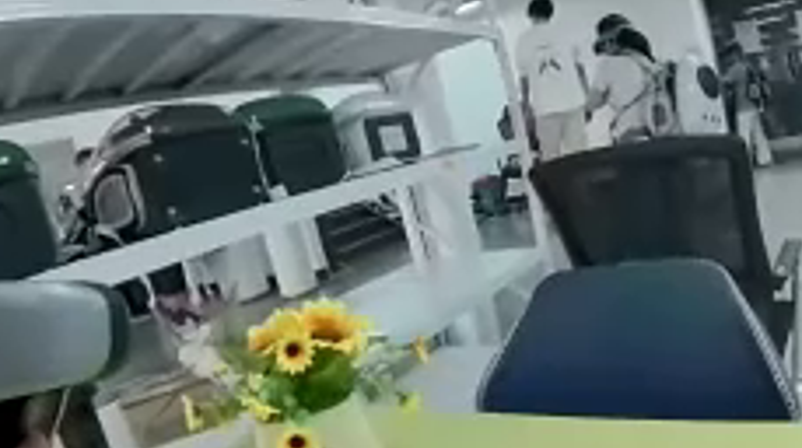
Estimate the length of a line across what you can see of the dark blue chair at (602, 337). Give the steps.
Real size ≈ 37.0 cm
Edge pixels: (511, 334), (770, 343)
Size in pixels = √((770 − 511)² + (343 − 334)²) = 259 px
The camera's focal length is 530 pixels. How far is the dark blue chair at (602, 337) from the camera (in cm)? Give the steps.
Distance = focal length × real size / size in pixels = 530 × 37.0 / 259 = 75.7 cm
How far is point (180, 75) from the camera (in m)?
1.34
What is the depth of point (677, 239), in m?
1.07
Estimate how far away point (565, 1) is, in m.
4.95
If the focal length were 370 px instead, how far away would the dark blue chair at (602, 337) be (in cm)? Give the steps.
Distance = focal length × real size / size in pixels = 370 × 37.0 / 259 = 52.9 cm
